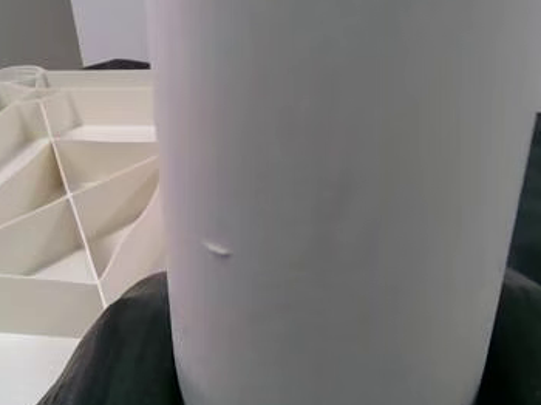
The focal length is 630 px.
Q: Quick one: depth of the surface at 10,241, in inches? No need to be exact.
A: 13 in.
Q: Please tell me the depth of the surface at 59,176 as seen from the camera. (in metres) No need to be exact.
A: 0.42 m.
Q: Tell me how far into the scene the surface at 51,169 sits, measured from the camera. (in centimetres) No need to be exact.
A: 42 cm.
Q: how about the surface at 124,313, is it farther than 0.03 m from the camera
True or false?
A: True.
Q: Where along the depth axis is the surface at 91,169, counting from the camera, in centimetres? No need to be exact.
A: 42 cm.
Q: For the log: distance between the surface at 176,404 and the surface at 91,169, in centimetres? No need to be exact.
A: 38 cm.
